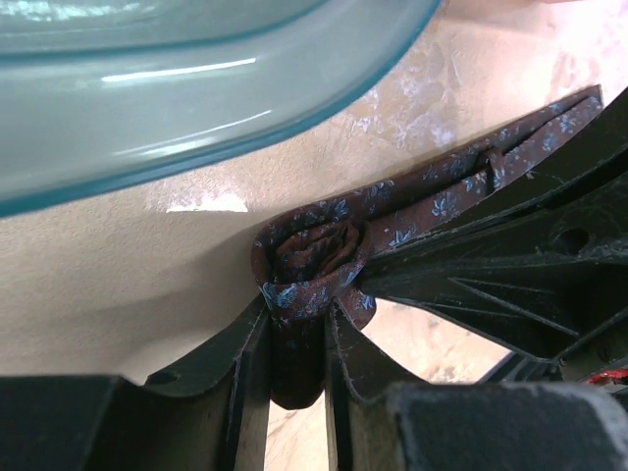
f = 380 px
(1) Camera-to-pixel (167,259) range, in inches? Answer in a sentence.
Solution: It's about 5.4 inches away.
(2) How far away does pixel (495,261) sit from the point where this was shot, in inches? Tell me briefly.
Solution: 4.8 inches.
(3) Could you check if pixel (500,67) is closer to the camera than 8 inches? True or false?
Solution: False.
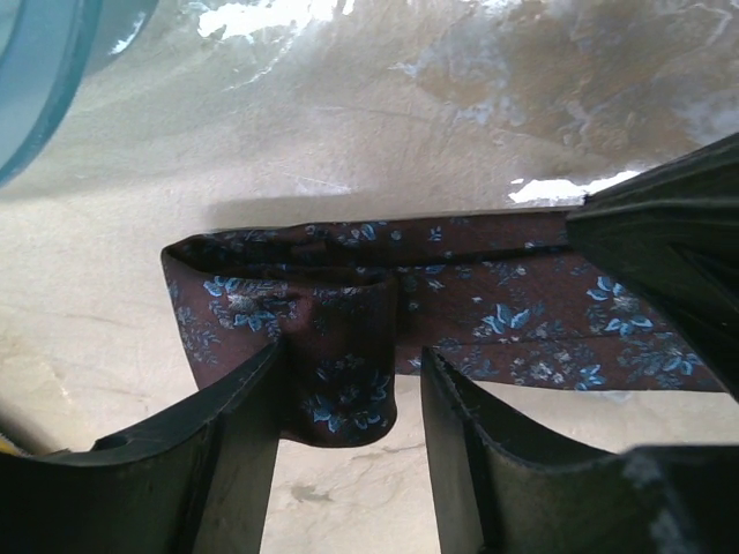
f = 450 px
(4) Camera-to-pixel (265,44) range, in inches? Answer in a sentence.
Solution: It's about 5.6 inches away.
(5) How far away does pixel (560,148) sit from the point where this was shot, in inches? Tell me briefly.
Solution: 5.6 inches.
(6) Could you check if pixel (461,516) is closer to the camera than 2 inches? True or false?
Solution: False.
